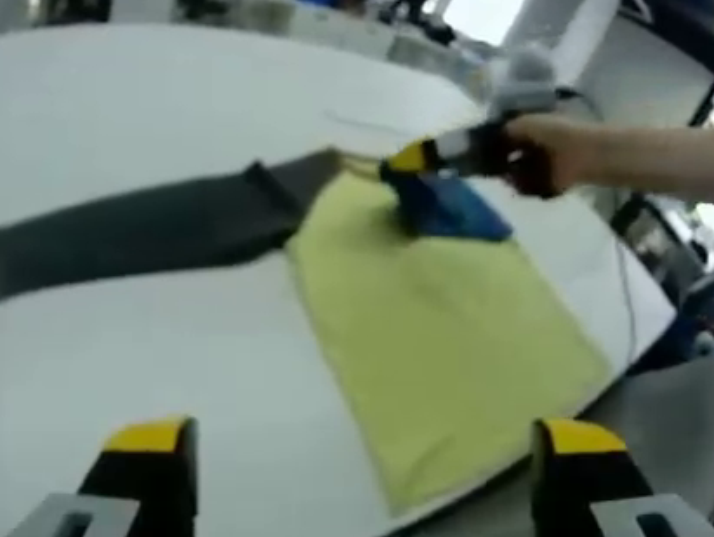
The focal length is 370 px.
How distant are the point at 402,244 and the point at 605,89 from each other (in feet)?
17.10

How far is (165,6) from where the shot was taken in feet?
5.16

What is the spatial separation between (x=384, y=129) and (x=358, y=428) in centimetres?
57.0

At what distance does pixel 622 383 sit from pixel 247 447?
495 mm

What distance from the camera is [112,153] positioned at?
355mm

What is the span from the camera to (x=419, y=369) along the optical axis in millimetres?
310

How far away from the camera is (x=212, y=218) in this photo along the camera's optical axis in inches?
13.48

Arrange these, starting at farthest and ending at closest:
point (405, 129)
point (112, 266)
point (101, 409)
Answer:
point (405, 129) > point (112, 266) > point (101, 409)

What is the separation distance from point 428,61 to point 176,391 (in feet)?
9.71

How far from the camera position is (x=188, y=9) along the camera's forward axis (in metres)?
3.33

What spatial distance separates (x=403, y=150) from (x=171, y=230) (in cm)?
23.8

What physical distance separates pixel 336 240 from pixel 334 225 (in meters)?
0.03

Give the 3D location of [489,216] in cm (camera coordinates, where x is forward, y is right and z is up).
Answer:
(54.8, 20.6, 8.1)

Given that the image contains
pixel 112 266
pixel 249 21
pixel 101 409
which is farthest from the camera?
pixel 249 21

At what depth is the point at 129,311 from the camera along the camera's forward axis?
24.4 cm

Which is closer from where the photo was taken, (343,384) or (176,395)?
(176,395)

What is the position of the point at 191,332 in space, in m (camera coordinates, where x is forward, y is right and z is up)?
(0.256, -0.125, -0.048)

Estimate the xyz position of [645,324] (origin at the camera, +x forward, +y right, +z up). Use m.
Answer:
(0.551, 0.560, -0.109)

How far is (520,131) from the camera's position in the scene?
0.29 meters

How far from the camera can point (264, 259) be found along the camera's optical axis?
0.34 meters

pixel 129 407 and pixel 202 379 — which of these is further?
pixel 202 379

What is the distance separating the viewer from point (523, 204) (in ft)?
2.21
